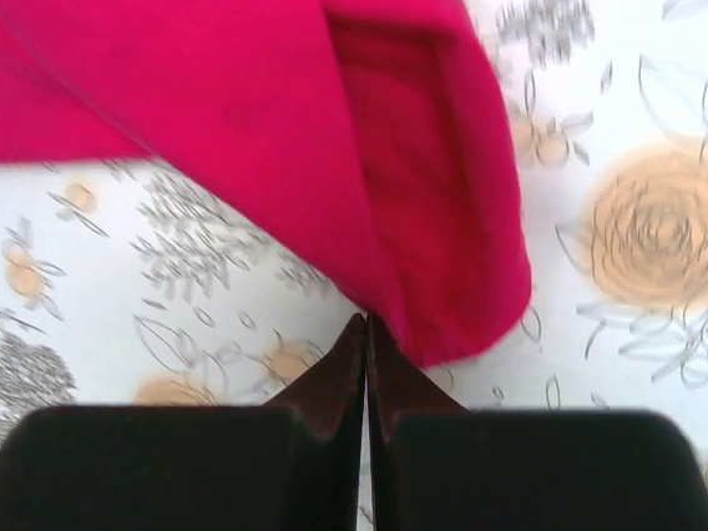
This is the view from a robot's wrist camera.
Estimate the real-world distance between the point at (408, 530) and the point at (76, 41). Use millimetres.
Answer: 148 millimetres
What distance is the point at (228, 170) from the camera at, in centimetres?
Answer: 13.5 centimetres
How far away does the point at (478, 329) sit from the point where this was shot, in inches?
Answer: 5.5 inches
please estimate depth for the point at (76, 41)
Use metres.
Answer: 0.131 metres
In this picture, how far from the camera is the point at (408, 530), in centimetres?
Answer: 3.0 centimetres
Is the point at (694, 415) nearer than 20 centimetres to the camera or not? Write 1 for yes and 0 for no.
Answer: 1
